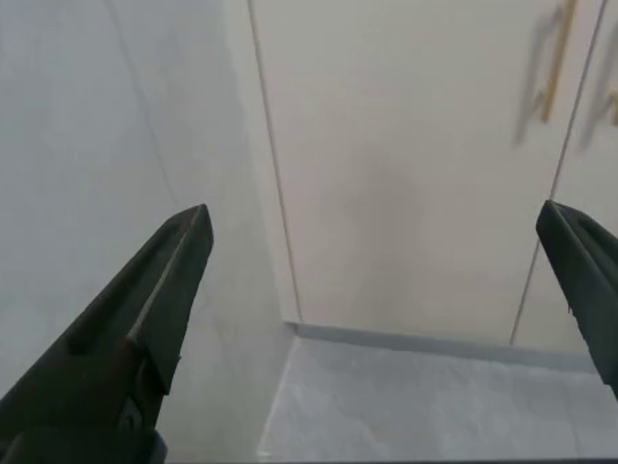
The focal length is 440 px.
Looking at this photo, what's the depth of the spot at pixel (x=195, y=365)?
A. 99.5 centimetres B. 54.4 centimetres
B

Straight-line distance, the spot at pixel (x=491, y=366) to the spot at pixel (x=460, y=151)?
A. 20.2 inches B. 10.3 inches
A

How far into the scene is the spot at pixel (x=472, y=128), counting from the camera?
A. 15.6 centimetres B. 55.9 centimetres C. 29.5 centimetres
B

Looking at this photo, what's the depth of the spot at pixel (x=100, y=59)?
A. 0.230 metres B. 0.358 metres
B

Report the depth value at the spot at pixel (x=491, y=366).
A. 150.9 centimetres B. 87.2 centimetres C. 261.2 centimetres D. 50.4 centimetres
B

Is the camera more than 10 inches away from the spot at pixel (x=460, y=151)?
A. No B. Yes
B

